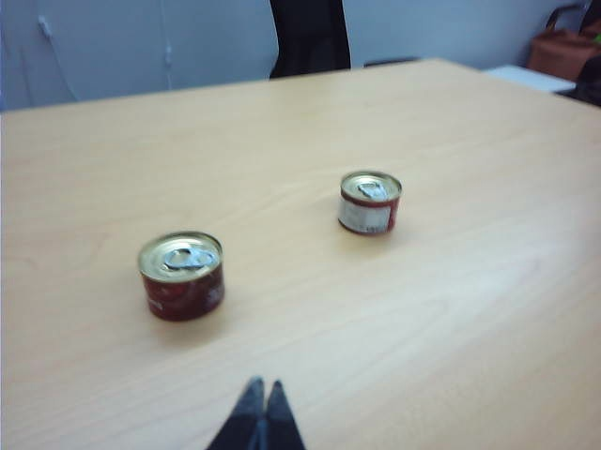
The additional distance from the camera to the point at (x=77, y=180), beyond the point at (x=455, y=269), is 4.1 inches.
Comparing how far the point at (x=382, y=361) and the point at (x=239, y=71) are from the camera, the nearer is the point at (x=382, y=361).
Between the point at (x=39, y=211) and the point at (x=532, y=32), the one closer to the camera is the point at (x=39, y=211).
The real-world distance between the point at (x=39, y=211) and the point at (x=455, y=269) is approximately 14.8 inches.
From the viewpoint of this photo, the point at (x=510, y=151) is 21.5 inches away.
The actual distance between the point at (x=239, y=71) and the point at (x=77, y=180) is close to 67.7 inches.
